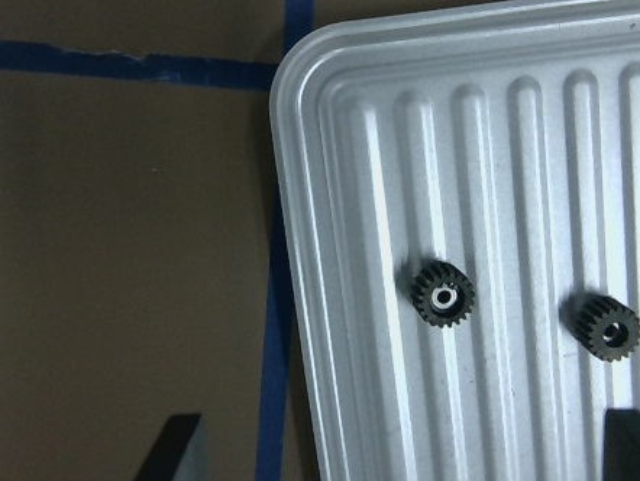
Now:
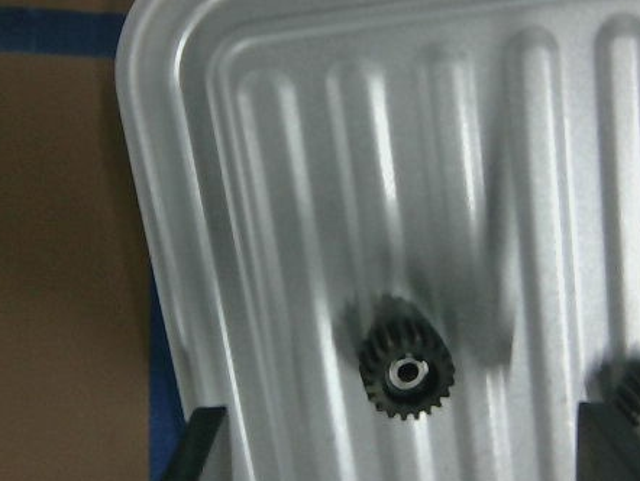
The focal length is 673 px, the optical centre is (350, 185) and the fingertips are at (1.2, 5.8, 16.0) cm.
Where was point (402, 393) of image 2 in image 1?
[440, 310]
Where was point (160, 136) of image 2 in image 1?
[290, 141]
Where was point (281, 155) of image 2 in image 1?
[364, 155]
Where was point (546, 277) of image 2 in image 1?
[533, 236]
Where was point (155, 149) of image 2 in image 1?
[288, 149]
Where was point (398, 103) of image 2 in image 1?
[440, 122]
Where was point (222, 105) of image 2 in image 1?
[327, 121]
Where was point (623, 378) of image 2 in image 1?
[583, 305]
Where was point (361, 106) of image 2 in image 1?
[416, 124]
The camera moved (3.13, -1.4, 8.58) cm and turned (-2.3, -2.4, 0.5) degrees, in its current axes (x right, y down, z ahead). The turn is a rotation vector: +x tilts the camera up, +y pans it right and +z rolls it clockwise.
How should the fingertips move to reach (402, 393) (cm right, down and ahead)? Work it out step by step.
Match in image 1: (440, 310)
Lens distortion: small
Without the rotation = (440, 310) rotated by (2.3, 2.4, -0.5) degrees = (469, 282)
Shift in y = 282 - 393 = -111 px
Pixels from centre = 282 - 185 = 97 px
Depth = (focal length × move down - pixels from centre × move ahead) / shift = (673 × (-1.4) - 97 × 8.58) / (-111) = (-942.2 - 832.26) / (-111) = -1774.46 / (-111) = 16.0 cm
Right of the camera = (x - centre x) × depth / focal length = (402 - 350) × 16.0 / 673 = 1.2 cm
Down from the camera = (y - centre y) × depth / focal length = (393 - 185) × 16.0 / 673 = 4.9 cm
Offset = (right, down, depth) - fingertips = (1.2, 4.9, 16.0) - (1.2, 5.8, 16.0) = (0.0, -0.9, 0.0) cm
Between the fingers? yes
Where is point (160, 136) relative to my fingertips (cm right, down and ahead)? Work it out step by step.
Match in image 1: (290, 141)
Lens distortion: small
Without the rotation = (290, 141) rotated by (2.3, 2.4, -0.5) degrees = (318, 114)
Shift in x = 318 - 160 = 158 px
Pixels from centre = 318 - 350 = -32 px
Depth = (focal length × move right - pixels from centre × move ahead) / shift = (673 × 3.13 - (-32) × 8.58) / 158 = (2106.49 - (-274.56)) / 158 = 2381.05 / 158 = 15.1 cm
Right of the camera = (x - centre x) × depth / focal length = (160 - 350) × 15.1 / 673 = -4.3 cm
Down from the camera = (y - centre y) × depth / focal length = (136 - 185) × 15.1 / 673 = -1.1 cm
Offset = (right, down, depth) - fingertips = (-4.3, -1.1, 15.1) - (1.2, 5.8, 16.0) = (-5.5, -6.9, -0.9) cm
Between the fingers? no
